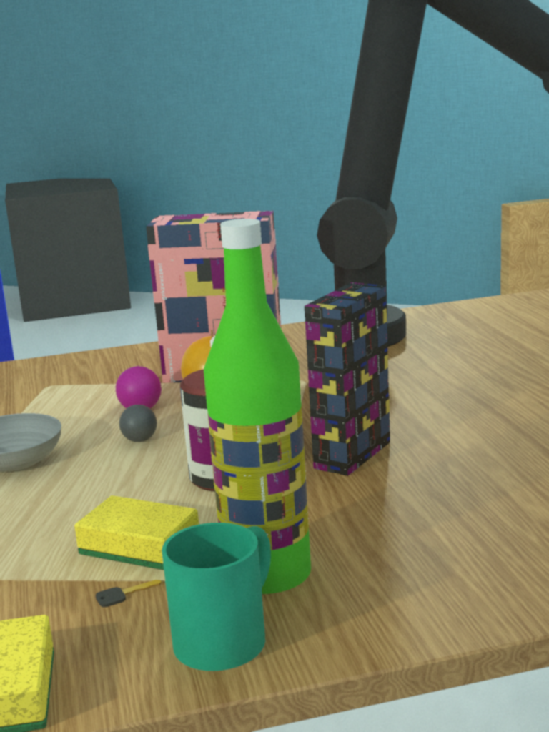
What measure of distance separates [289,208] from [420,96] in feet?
2.313

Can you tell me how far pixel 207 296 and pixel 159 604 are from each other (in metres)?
0.538

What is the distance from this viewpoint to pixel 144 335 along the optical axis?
3.918 metres

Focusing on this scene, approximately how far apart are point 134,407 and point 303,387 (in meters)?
0.243

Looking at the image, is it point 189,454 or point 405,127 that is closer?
point 189,454

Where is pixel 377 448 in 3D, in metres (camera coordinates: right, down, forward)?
(0.110, 0.088, 1.072)

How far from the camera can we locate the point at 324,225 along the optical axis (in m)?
1.361

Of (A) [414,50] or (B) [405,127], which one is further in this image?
(B) [405,127]

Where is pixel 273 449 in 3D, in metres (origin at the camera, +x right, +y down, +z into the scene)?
(-0.001, 0.065, 0.785)

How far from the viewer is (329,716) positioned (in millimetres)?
1730

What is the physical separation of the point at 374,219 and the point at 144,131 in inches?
123.12

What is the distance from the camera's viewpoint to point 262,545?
79.7 cm

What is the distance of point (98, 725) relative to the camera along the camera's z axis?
0.686 m

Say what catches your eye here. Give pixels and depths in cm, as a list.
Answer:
- key (120, 594): 83.6 cm

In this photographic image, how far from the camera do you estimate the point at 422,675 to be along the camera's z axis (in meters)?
0.731

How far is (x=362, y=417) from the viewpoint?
1035 mm

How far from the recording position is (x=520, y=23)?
1327 millimetres

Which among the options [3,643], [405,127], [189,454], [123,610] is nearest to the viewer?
[3,643]
